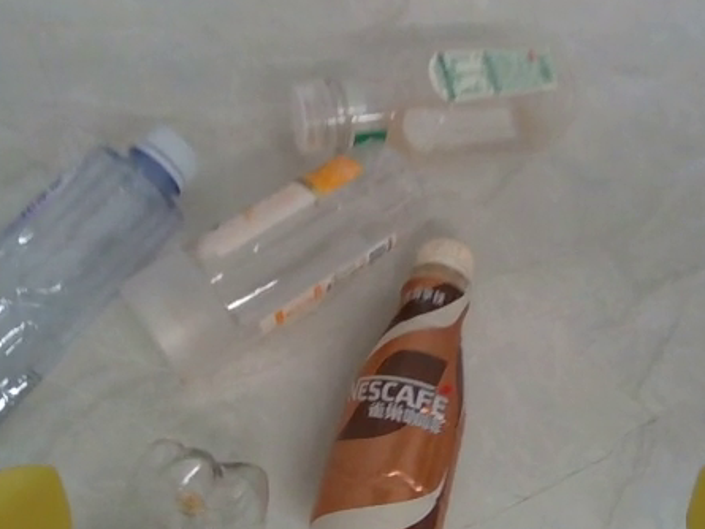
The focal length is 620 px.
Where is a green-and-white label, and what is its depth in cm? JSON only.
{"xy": [464, 75], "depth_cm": 34.0}
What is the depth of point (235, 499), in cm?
29.0
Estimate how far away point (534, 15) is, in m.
0.444
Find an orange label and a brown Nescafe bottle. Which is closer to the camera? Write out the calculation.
Orange label: pixel (341, 170), depth ≈ 30.9 cm
Brown Nescafe bottle: pixel (387, 483), depth ≈ 26.4 cm
Compare the depths: 26.4 < 30.9
Closer to the camera: brown Nescafe bottle
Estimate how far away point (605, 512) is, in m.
0.344
